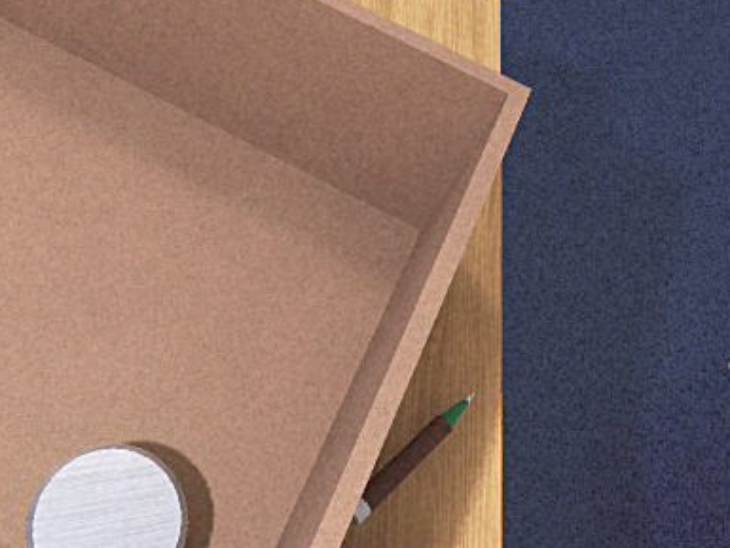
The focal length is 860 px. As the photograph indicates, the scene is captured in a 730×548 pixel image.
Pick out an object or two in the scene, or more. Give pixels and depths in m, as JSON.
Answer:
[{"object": "marker", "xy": [406, 461], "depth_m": 0.545}, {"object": "can", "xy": [107, 528], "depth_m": 0.463}]

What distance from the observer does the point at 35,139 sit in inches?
23.06

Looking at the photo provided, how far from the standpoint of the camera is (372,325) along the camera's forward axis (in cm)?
59.0

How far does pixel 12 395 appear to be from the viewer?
1.678 ft

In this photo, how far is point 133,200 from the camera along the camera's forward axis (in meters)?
0.585

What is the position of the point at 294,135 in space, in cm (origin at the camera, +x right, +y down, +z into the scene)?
(-4.9, -9.7, 59.7)

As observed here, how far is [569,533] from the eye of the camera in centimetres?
143.5

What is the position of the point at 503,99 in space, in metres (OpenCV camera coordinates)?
(0.079, -0.100, 0.490)

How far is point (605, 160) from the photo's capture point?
1791 millimetres

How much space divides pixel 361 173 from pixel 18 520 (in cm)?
30.7

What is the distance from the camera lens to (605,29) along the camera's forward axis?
77.18 inches

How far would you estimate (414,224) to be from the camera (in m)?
0.628

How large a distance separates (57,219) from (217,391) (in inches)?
6.26
